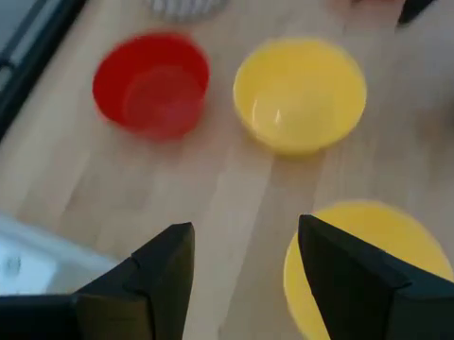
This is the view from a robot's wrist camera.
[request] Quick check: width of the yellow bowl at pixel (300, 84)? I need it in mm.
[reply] Best guess: 120mm.
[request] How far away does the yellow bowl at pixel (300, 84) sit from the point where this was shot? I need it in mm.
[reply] It's roughly 333mm from the lens.
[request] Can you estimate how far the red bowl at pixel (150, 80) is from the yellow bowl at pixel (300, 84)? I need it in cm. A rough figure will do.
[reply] ~17cm
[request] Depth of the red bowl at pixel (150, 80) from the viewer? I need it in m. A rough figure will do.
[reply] That's 0.36m.
